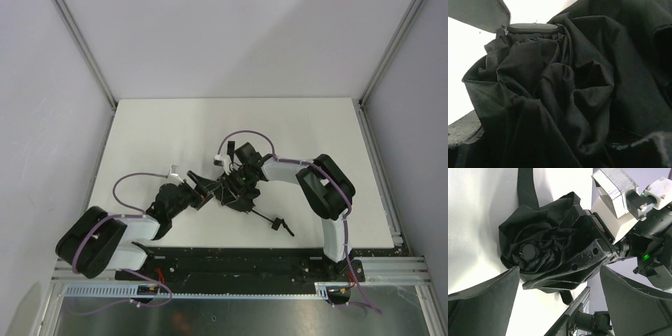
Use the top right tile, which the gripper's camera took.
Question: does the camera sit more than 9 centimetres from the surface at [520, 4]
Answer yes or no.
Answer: yes

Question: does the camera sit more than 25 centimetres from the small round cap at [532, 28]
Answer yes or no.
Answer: no

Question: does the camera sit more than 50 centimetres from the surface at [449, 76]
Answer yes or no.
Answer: no

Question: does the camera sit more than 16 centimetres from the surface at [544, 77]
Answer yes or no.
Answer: no

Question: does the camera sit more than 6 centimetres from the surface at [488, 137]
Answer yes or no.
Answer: yes

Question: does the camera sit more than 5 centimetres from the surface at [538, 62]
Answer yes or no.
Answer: yes

